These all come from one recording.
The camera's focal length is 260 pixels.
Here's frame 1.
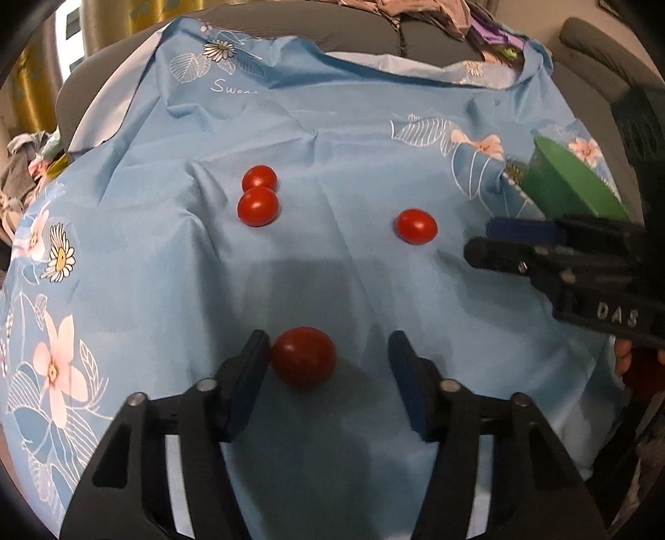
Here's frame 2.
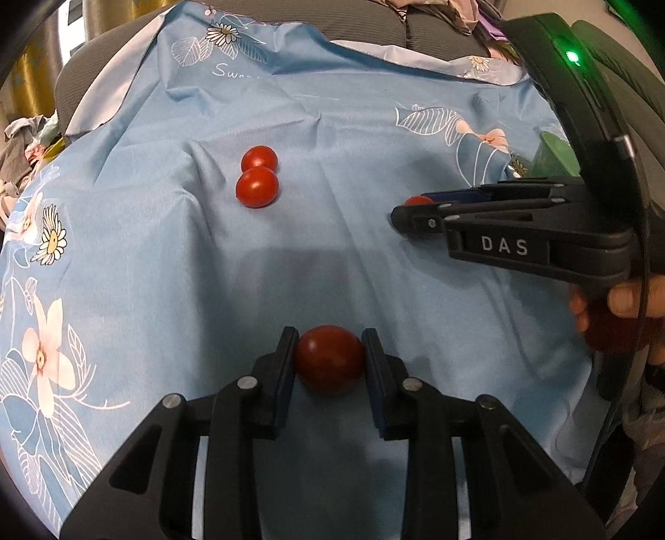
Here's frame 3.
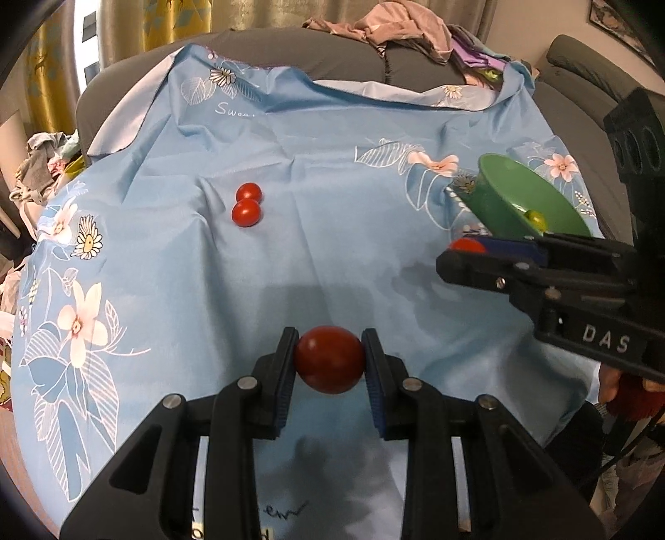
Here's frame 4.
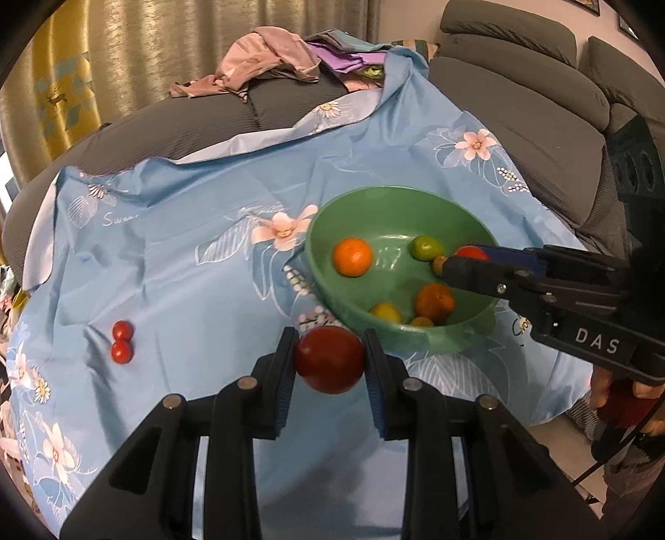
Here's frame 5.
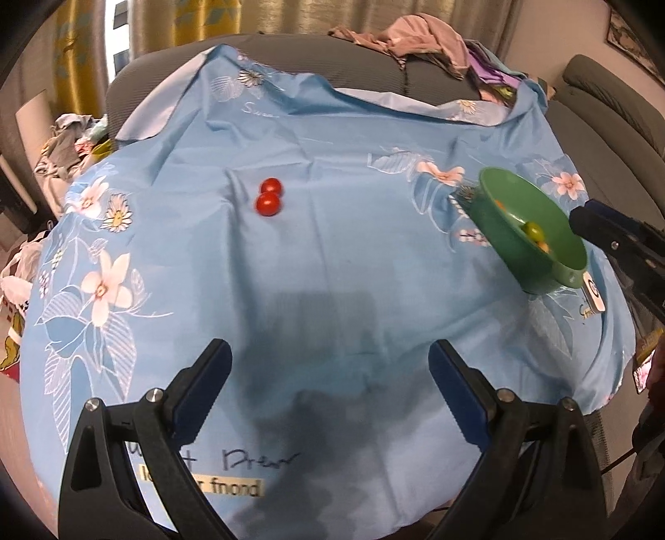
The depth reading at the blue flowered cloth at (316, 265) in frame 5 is 0.250 m.
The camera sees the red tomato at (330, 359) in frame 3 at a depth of 0.095 m.
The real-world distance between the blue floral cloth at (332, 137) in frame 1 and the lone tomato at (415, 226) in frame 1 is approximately 0.117 m.
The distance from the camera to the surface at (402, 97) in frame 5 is 0.515 m.
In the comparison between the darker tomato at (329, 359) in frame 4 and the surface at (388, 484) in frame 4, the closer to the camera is the darker tomato at (329, 359) in frame 4.
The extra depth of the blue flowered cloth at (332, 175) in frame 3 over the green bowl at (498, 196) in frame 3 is 0.087 m.
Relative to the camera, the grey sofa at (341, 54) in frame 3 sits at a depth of 0.432 m.
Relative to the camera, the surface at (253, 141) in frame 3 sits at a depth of 0.299 m.
